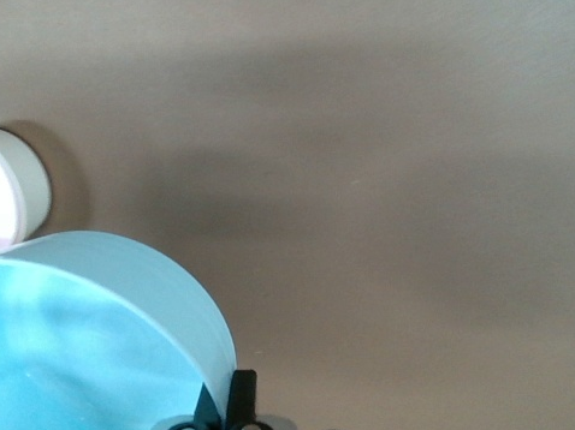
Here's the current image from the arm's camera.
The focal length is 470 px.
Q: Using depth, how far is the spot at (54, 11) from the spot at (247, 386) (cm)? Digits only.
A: 33.1
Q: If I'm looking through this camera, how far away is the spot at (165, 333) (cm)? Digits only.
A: 12.0
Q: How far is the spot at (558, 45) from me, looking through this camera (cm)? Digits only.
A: 26.9
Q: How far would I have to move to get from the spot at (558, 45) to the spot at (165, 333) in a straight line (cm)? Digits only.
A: 26.8
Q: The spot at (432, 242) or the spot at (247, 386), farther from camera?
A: spot at (432, 242)
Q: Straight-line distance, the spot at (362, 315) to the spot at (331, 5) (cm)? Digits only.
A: 22.1
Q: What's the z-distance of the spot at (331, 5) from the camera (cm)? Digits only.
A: 29.2
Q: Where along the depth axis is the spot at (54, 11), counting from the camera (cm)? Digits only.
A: 34.3
